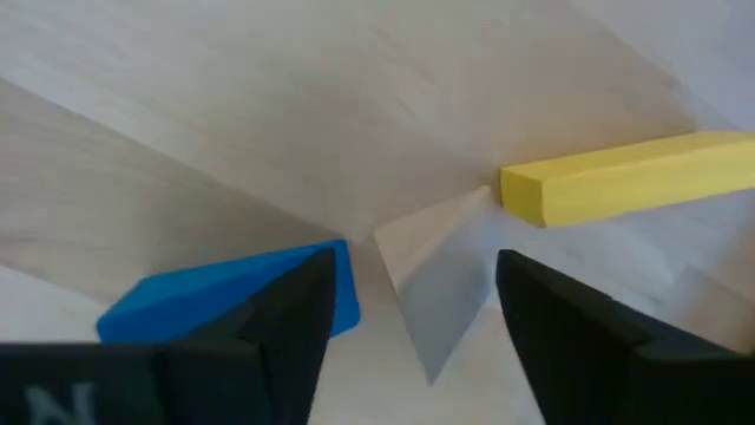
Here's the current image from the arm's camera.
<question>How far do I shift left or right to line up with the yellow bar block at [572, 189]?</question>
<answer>Something like 3.9 centimeters to the right.</answer>
